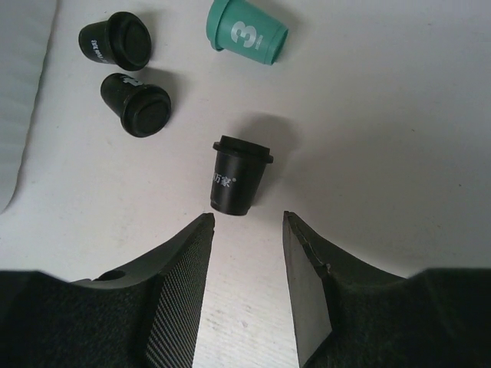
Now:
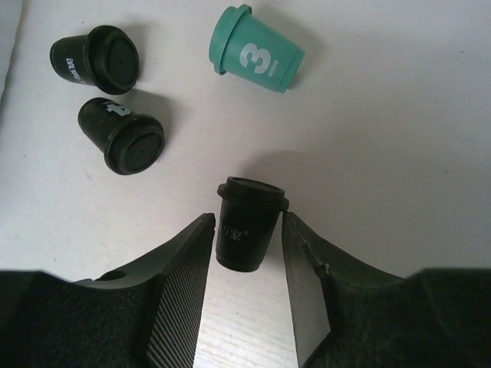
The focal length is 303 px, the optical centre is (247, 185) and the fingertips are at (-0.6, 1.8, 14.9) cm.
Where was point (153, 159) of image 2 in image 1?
[161, 124]
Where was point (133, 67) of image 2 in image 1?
[145, 47]
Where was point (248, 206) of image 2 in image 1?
[235, 155]
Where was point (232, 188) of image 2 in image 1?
[225, 142]
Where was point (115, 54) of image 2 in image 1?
[130, 35]
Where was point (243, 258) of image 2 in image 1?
[232, 202]
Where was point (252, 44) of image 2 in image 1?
[240, 21]
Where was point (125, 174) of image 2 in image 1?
[138, 136]
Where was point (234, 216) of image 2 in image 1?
[225, 165]
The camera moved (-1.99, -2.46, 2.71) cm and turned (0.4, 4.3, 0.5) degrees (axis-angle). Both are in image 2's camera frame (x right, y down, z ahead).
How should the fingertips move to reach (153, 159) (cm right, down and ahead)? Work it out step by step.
Match in image 1: (161, 124)
Lens distortion: small
With the camera's turn undone = (161, 124) rotated by (-0.4, -4.3, -0.5) degrees = (135, 126)
Shift in y = 126 - 159 = -33 px
Pixels from centre = 126 - 185 = -59 px
Depth = (focal length * move down - pixels from centre * move ahead) / shift = (303 * (-2.46) - (-59) * 2.71) / (-33) = (-745.38 - (-159.89)) / (-33) = -585.49 / (-33) = 17.7 cm
Right of the camera = (x - centre x) * depth / focal length = (153 - 247) * 17.7 / 303 = -5.5 cm
Down from the camera = (y - centre y) * depth / focal length = (159 - 185) * 17.7 / 303 = -1.5 cm
From the fingertips = (right, down, depth) - fingertips = (-5.5, -1.5, 17.7) - (-0.6, 1.8, 14.9) = (-4.9, -3.3, 2.8) cm
Between the fingers? no
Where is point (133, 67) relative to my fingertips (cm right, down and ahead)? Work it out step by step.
Match in image 1: (145, 47)
Lens distortion: small, but the point shifts too little to triangulate reliably
Depth ~ 17.6 cm
Right of the camera = (x - centre x) * depth / focal length = (133 - 247) * 17.6 / 303 = -6.6 cm
Down from the camera = (y - centre y) * depth / focal length = (67 - 185) * 17.6 / 303 = -6.9 cm
From the fingertips = (right, down, depth) - fingertips = (-6.6, -6.9, 17.6) - (-0.6, 1.8, 14.9) = (-6.0, -8.7, 2.7) cm
Between the fingers? no
